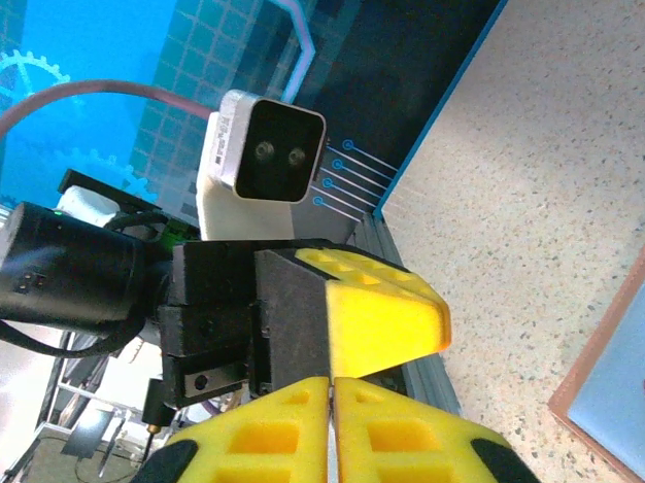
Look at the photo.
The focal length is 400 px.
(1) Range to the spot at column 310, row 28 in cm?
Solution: 60.3 centimeters.
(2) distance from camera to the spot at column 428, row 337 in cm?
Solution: 12.9 centimeters.
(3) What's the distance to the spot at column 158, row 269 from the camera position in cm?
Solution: 23.2 centimeters.
